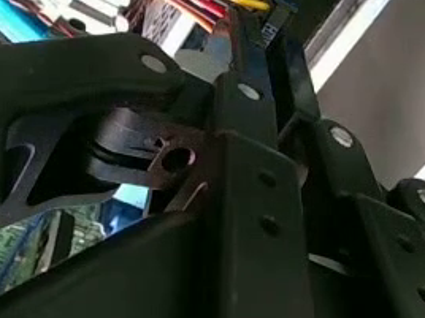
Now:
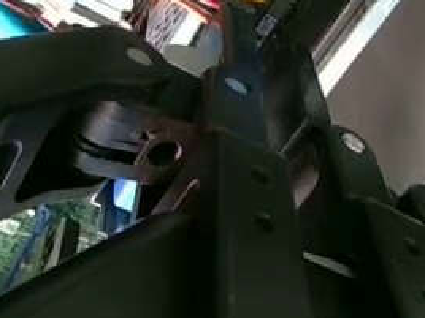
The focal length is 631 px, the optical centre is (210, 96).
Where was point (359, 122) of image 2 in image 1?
[349, 117]
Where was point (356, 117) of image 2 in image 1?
[346, 112]
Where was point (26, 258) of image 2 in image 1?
[21, 251]
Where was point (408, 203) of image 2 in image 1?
[397, 197]
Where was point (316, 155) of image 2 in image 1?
[304, 150]
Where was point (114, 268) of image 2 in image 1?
on the gripper
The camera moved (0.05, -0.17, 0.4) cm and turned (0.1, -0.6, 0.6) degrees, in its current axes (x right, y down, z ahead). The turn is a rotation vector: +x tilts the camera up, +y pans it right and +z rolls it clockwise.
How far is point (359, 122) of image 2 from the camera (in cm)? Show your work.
Same point in image 1: (349, 117)
Lens distortion: small
With the camera's turn undone = (349, 117) rotated by (-0.1, 0.6, -0.6) degrees = (356, 117)
Parallax in y = 117 - 122 = -5 px, too small to triangulate
Estimated depth: about 26.7 cm
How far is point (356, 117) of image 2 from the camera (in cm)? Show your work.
Same point in image 1: (346, 112)
Lens distortion: small
With the camera's turn undone = (346, 112) rotated by (-0.1, 0.6, -0.6) degrees = (353, 112)
Parallax in y = 112 - 117 = -5 px, too small to triangulate
Estimated depth: about 27.3 cm
